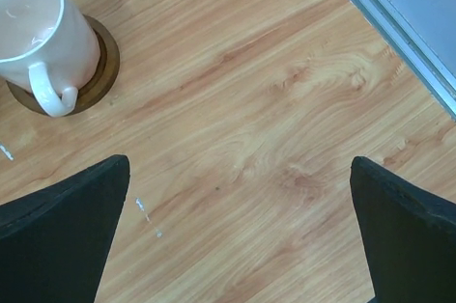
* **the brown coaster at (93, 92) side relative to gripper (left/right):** left
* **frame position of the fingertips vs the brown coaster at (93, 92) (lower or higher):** lower
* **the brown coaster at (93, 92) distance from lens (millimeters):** 360
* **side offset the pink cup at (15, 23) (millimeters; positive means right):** -208
